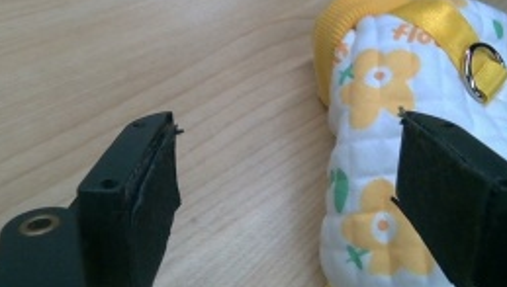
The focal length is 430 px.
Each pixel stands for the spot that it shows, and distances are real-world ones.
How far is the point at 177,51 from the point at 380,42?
0.105 metres

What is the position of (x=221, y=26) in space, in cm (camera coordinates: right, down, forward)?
(-1.7, -6.4, 22.7)

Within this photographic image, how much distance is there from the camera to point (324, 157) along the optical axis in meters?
0.193

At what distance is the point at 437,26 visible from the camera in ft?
0.506

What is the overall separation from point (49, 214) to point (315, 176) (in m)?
0.134

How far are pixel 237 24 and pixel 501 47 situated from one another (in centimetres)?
12.7

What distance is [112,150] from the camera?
0.263ft

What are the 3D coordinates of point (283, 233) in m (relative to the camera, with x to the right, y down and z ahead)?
(0.012, 0.036, 0.173)

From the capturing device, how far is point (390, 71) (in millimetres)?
146

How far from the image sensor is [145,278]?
0.255 feet

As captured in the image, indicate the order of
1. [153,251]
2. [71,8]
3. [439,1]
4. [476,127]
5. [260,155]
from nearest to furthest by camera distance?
[153,251] < [476,127] < [439,1] < [260,155] < [71,8]

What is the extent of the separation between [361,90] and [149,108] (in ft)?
0.323

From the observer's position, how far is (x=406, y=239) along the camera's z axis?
0.440ft

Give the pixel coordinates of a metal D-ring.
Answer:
(484, 71)

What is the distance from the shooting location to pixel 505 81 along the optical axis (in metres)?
0.163

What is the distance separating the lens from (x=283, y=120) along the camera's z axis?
0.201m

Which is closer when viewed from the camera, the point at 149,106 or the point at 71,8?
the point at 149,106

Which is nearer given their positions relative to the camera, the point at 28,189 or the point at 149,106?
the point at 28,189
